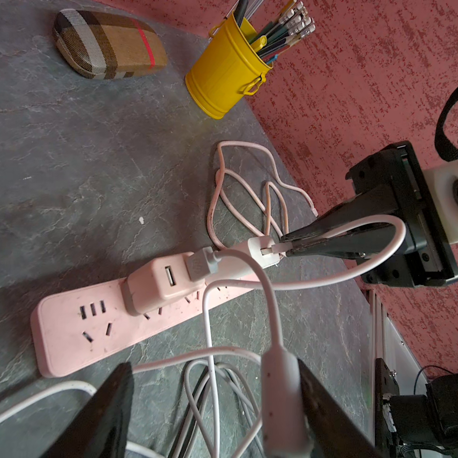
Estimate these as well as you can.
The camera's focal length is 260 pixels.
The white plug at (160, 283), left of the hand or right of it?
left

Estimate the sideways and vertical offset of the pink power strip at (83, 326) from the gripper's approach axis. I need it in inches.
left by 3.1 in, down by 1.4 in

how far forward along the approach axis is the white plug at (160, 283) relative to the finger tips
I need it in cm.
~6.3 cm

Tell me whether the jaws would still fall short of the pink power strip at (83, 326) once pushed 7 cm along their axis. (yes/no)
no

